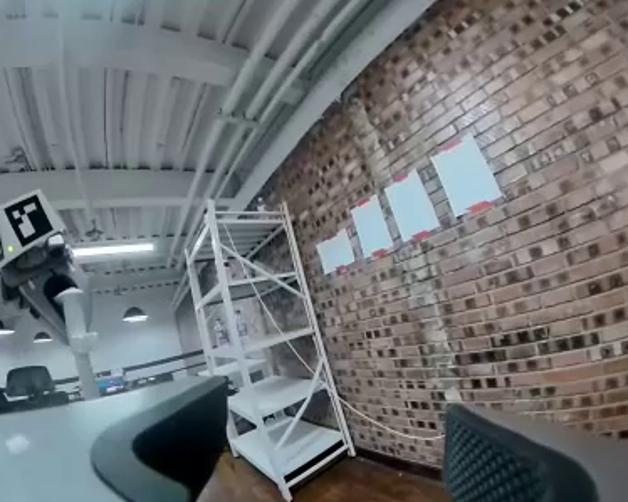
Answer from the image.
Q1. How far off is point (230,99) from whoever took this picture in centimetres? Round it. Write numbers in words.
A1. one hundred fifty-three centimetres

Q2. How far off is point (455,145) from whoever took this picture in centimetres? Round it. Write numbers in words.
A2. ninety-six centimetres

Q3. How far off is point (271,207) from whoever took this picture in centimetres? Round it. Write numbers in words.
A3. two hundred twenty-three centimetres

Q4. How far off is point (215,118) from whoever took this picture in centimetres? Round it. Write numbers in words.
A4. one hundred sixty-four centimetres

